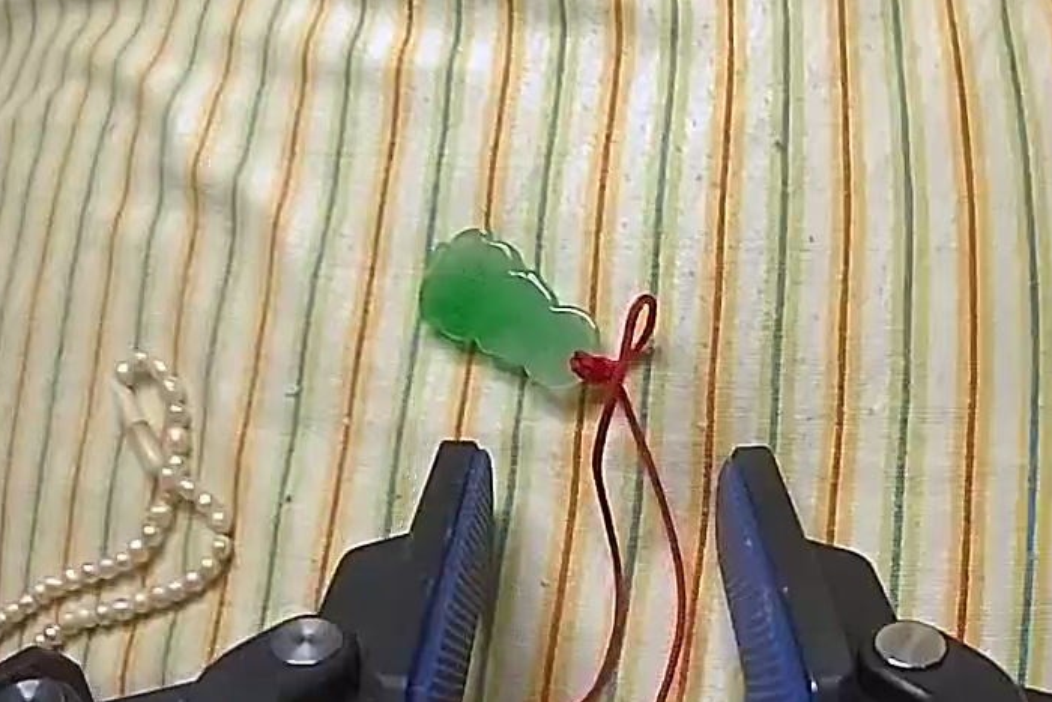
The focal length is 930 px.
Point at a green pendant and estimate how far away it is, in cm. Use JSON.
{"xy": [478, 296], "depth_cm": 13.8}
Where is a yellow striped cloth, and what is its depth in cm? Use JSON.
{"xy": [912, 86], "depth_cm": 13.5}
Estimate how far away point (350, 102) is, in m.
0.15
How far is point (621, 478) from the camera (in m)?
0.12
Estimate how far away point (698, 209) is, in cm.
13.6
